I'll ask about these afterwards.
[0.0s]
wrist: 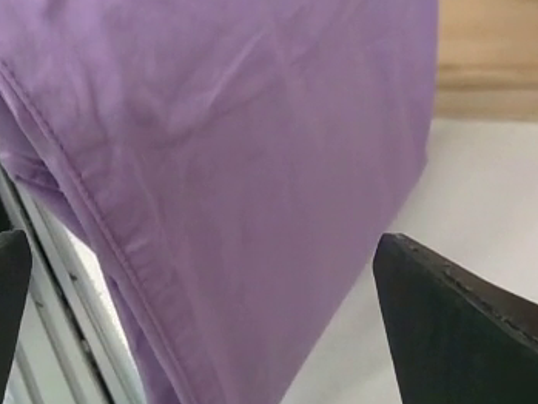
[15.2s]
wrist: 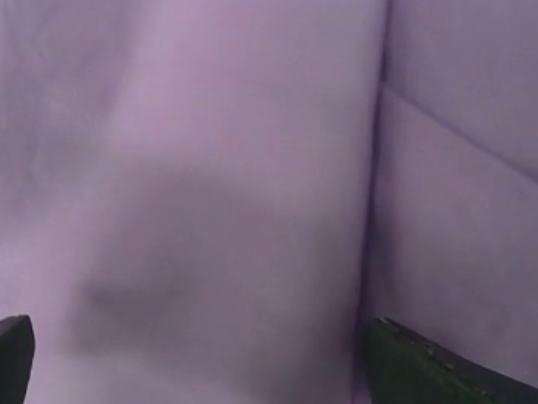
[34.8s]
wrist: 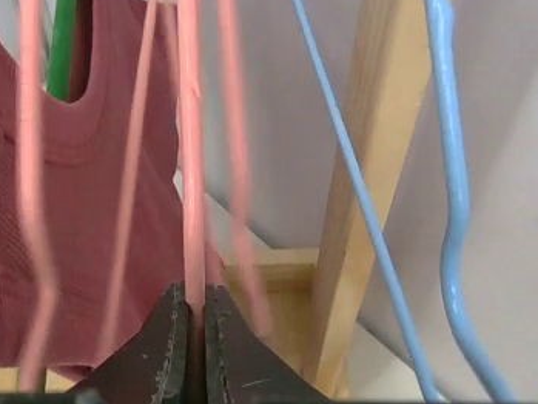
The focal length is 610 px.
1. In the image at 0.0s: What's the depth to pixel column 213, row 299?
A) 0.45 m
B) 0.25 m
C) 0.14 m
B) 0.25 m
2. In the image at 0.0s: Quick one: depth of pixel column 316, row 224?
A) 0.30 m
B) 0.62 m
A) 0.30 m
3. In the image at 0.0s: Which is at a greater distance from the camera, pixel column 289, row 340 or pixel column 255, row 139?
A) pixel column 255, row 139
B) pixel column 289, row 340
B) pixel column 289, row 340
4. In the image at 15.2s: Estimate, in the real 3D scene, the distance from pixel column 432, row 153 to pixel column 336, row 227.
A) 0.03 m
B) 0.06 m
A) 0.03 m
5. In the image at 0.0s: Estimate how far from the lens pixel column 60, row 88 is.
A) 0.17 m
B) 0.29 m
A) 0.17 m
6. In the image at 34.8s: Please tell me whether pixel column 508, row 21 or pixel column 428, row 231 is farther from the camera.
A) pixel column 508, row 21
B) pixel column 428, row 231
B) pixel column 428, row 231
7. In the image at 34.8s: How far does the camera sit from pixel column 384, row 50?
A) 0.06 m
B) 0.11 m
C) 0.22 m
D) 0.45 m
C) 0.22 m
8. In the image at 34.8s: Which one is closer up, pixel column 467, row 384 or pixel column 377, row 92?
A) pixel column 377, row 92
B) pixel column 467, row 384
A) pixel column 377, row 92
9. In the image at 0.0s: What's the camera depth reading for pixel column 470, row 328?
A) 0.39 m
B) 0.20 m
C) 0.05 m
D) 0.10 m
D) 0.10 m
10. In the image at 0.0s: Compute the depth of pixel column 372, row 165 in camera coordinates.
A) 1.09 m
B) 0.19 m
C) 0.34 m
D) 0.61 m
C) 0.34 m
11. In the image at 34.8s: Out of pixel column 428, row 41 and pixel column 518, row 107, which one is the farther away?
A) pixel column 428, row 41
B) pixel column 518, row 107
B) pixel column 518, row 107
